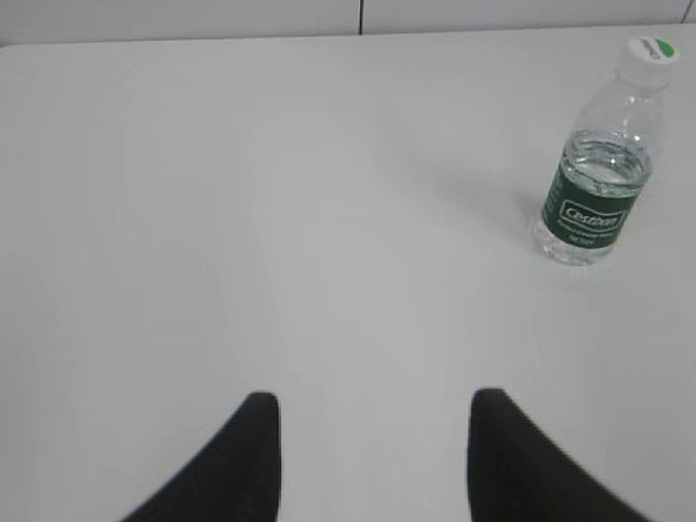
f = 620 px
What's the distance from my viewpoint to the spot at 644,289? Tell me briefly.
From the lens, the spot at 644,289 is about 47.1 centimetres away.

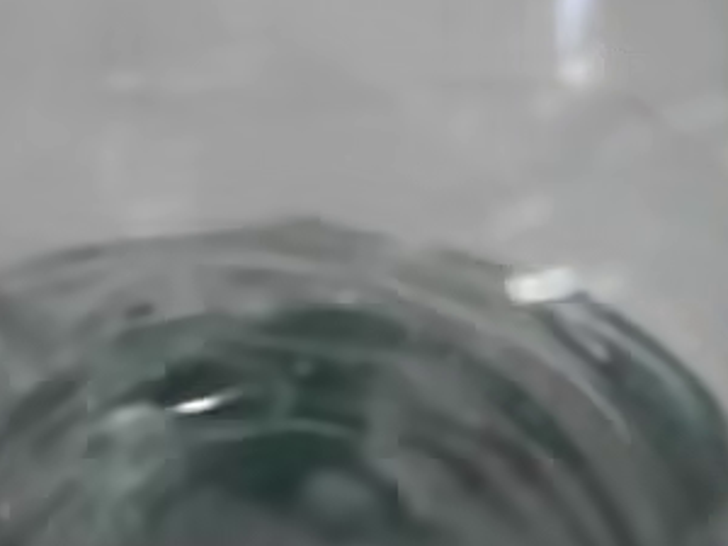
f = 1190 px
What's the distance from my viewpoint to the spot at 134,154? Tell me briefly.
From the lens, the spot at 134,154 is about 27.0 centimetres away.

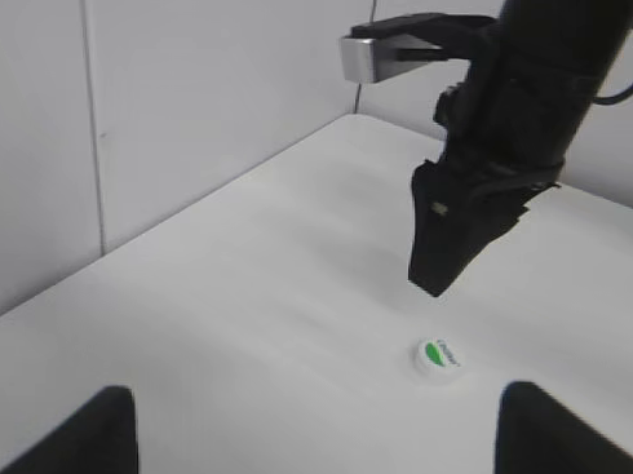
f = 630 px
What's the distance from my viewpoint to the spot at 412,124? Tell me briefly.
From the lens, the spot at 412,124 is about 76.3 centimetres away.

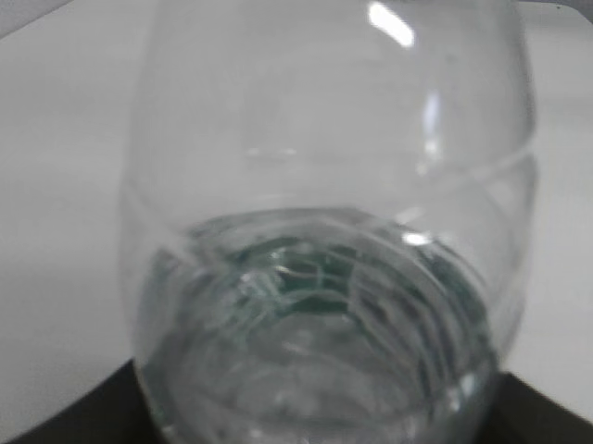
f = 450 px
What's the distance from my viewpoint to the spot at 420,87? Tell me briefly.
From the lens, the spot at 420,87 is about 37.0 centimetres away.

